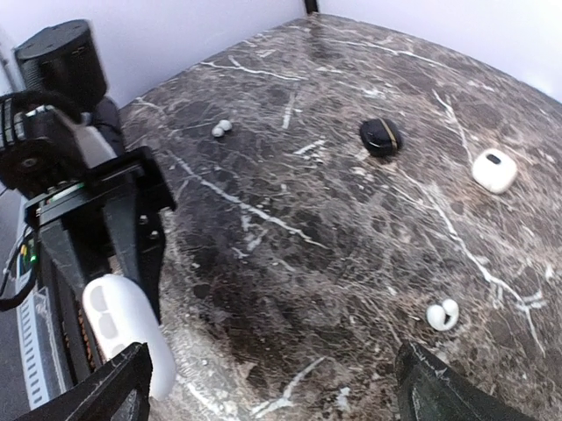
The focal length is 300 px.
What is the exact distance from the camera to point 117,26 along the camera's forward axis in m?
0.495

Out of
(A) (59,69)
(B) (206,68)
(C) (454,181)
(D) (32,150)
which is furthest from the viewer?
(B) (206,68)

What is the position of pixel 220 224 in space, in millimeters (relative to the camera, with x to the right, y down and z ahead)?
(-54, 14, 309)

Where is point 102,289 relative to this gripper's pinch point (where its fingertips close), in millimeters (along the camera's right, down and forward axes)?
(-84, -13, 35)

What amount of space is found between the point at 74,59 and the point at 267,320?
24.3 centimetres

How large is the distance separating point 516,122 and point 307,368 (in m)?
0.400

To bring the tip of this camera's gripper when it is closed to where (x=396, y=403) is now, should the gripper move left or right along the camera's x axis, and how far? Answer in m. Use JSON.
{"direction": "right", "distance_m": 0.089}

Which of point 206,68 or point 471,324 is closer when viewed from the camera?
point 471,324

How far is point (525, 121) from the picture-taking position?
30.0 centimetres

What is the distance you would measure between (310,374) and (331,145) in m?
0.249

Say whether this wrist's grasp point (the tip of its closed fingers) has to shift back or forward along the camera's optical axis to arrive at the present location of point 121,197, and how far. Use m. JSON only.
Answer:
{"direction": "forward", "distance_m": 0.064}

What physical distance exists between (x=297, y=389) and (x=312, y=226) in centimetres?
14.7

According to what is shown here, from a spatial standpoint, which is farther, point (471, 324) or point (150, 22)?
point (150, 22)

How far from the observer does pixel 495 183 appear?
9.48 inches

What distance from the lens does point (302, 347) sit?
0.217 meters

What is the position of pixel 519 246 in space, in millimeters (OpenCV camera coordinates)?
(230, 33, 214)

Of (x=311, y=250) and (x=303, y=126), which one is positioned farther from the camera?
(x=303, y=126)

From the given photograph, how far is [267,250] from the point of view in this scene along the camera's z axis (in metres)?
0.278

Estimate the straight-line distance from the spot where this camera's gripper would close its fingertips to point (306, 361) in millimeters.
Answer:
134

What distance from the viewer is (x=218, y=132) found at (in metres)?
0.399

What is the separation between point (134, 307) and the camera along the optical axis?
0.121m

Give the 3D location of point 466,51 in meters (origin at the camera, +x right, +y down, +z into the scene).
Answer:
(0.377, -0.311, 0.444)

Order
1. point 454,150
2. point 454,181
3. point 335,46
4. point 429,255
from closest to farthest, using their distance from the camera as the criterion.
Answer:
point 429,255, point 454,181, point 454,150, point 335,46

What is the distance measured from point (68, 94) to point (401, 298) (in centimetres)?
29.3

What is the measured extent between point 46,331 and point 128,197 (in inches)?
10.29

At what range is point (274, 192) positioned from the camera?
319 mm

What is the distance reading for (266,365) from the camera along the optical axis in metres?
0.214
